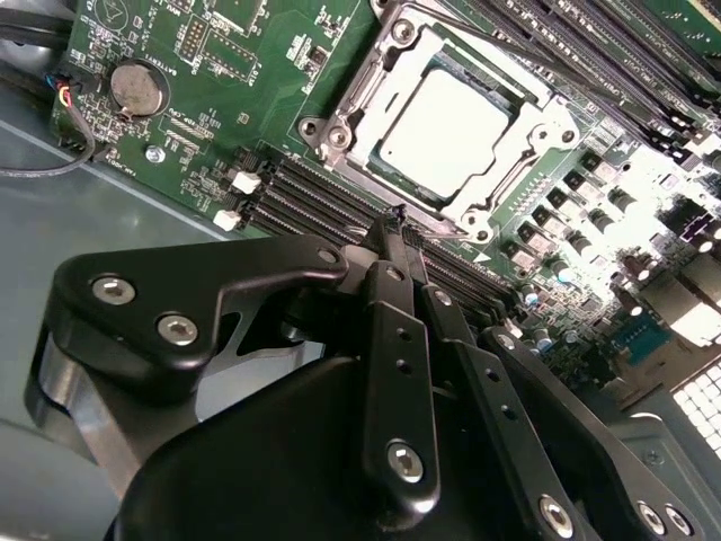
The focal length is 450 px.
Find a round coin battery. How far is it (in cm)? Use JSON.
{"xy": [134, 88], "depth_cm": 17.6}
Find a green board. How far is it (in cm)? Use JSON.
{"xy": [215, 68], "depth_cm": 17.7}
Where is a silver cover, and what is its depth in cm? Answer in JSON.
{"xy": [531, 118], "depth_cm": 17.8}
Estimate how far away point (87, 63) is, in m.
0.18
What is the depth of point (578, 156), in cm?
19.3
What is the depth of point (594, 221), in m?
0.21
